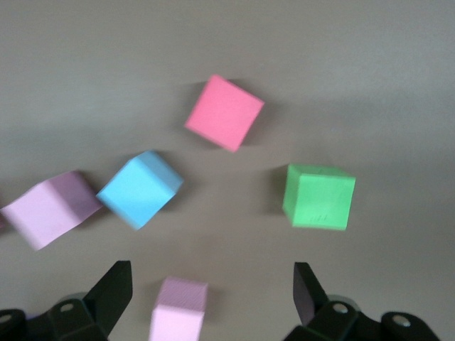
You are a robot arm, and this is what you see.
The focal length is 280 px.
teleop here, will the pink block at [223, 115] fit between the pads at 0.09 m open? Return a boolean.
True
